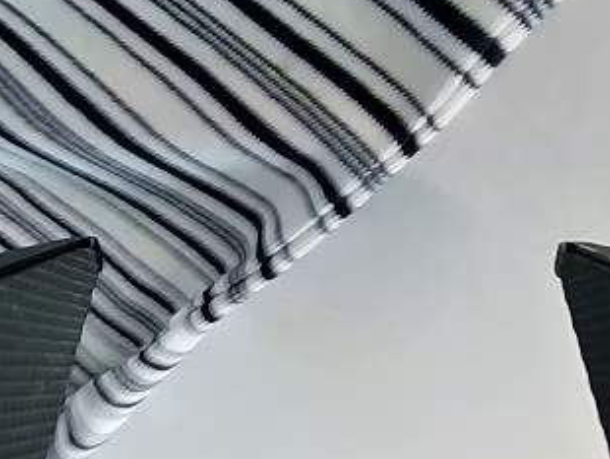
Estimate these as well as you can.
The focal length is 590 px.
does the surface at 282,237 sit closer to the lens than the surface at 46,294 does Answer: no
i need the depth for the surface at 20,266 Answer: The distance from the camera to the surface at 20,266 is 81 mm.
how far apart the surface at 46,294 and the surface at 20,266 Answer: The segment joining the surface at 46,294 and the surface at 20,266 has a length of 7 mm.
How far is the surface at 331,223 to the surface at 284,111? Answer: Measured in 3D, the distance from the surface at 331,223 to the surface at 284,111 is 26 mm.
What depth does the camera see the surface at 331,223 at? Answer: The camera depth at the surface at 331,223 is 132 mm.
